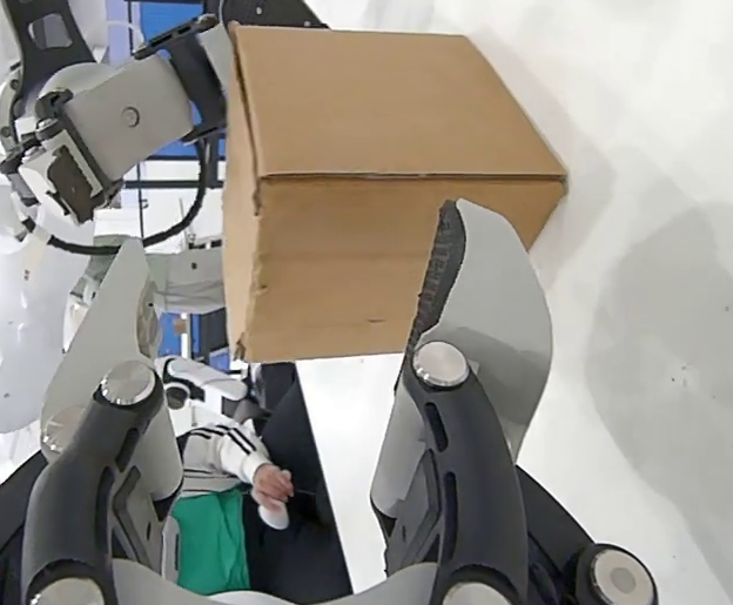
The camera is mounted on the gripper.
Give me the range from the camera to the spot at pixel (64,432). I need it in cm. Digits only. 8.0
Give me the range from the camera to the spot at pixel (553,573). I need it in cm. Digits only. 7.8
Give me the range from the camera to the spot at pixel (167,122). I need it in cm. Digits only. 23.7
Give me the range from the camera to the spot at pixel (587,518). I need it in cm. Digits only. 15.5
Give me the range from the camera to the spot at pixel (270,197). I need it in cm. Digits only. 13.0
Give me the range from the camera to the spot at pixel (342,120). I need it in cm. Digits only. 14.5
